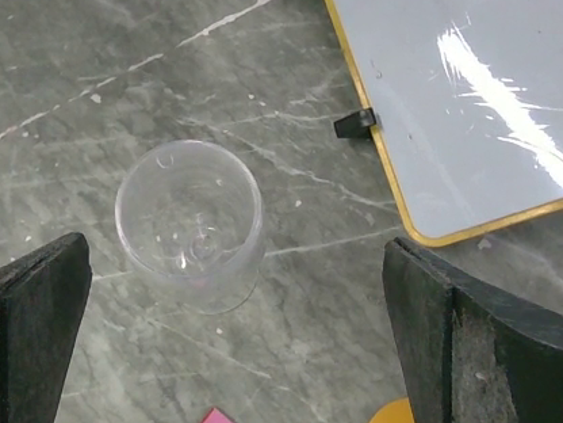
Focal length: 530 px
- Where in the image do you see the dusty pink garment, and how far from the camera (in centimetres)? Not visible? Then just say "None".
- None
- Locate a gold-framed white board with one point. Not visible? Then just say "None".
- (x=517, y=38)
